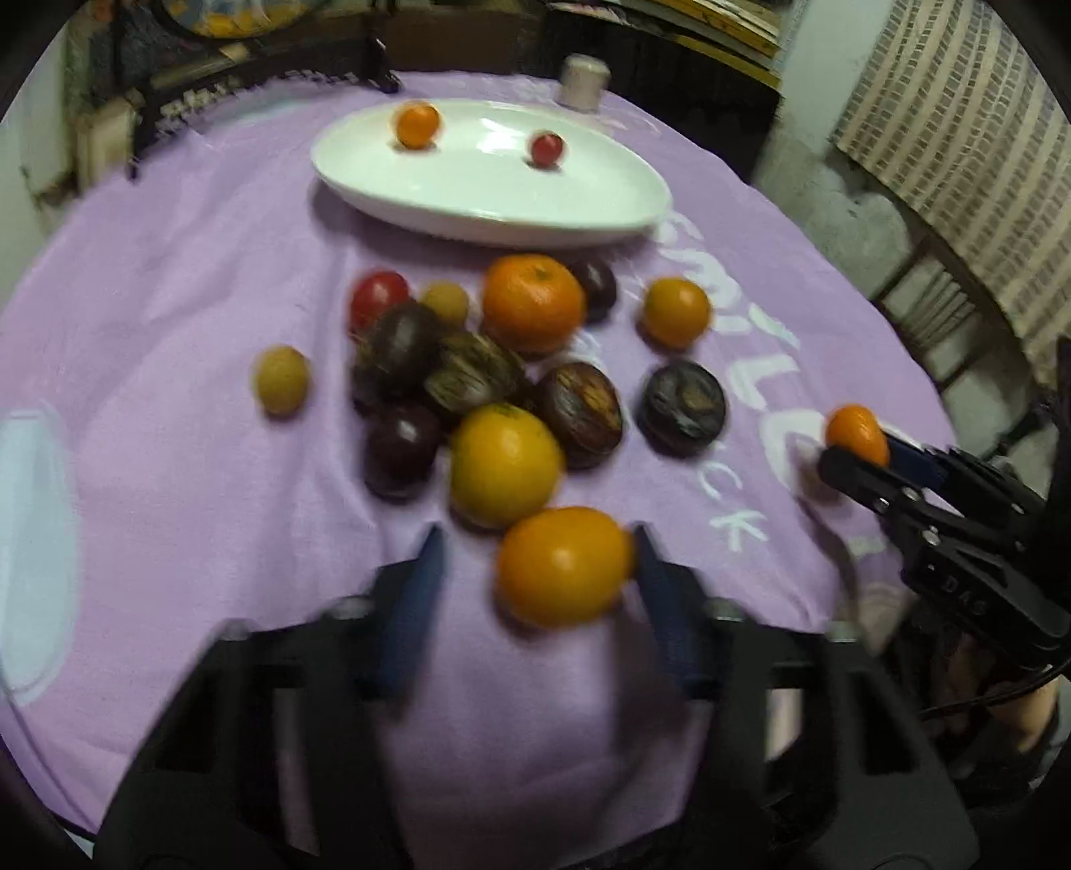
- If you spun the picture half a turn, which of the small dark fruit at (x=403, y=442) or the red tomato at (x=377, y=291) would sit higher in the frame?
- The small dark fruit.
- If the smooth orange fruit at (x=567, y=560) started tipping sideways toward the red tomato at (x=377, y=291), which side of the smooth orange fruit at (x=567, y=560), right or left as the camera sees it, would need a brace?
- Left.
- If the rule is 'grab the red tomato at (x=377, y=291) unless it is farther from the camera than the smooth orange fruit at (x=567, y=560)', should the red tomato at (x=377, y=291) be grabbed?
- No.
